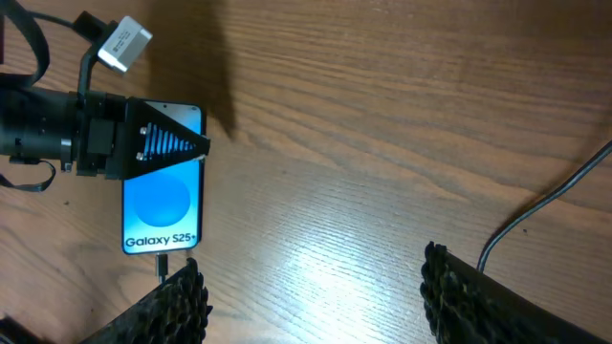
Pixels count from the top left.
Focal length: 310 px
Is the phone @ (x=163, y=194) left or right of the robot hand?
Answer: left
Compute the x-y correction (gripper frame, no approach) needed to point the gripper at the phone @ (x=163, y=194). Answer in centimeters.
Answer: left: 14.1 cm, then down: 7.9 cm
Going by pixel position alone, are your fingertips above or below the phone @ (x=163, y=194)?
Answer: below
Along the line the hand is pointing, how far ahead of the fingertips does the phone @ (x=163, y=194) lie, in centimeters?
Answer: around 19.8 cm
